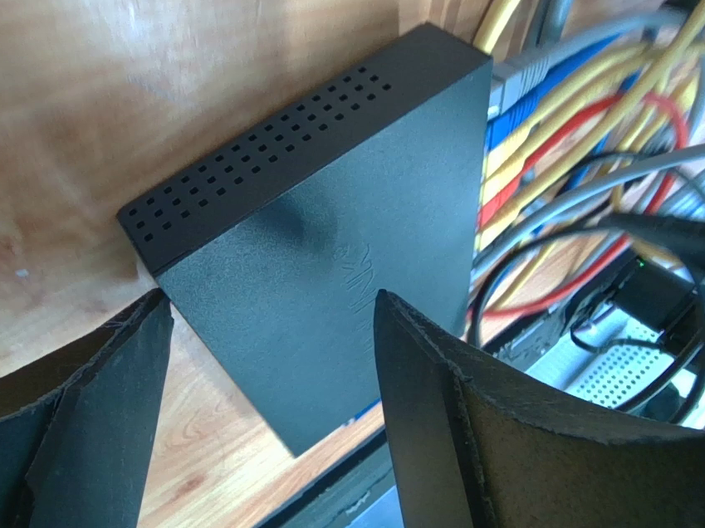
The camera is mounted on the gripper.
1. Point to a switch, then give the depth in centimetres.
(334,230), 14.8 cm
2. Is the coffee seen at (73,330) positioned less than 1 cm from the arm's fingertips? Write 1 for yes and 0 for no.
Can't see any coffee.
